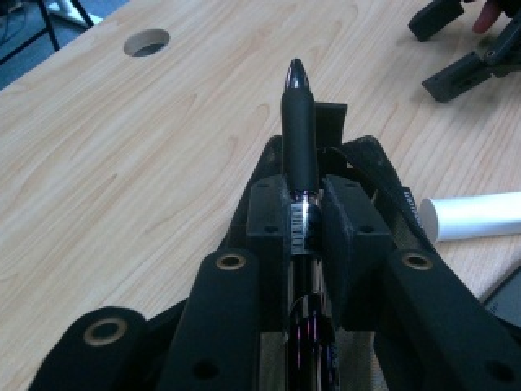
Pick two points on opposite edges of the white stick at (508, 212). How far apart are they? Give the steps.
True size ~ 2.5 cm
Opposite edges: (507, 193), (511, 235)
Apparent size = sqrt((511 - 507)**2 + (235 - 193)**2) = 42 px
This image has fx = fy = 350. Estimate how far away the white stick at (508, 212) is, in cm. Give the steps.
Depth = focal length * true size / apparent size = 350 * 2.5 / 42 = 20.8 cm
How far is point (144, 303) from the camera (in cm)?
21.0
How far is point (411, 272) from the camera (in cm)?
7.1
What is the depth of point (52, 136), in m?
0.303
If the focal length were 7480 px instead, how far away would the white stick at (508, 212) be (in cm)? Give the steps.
Depth = focal length * true size / apparent size = 7480 * 2.5 / 42 = 445.2 cm
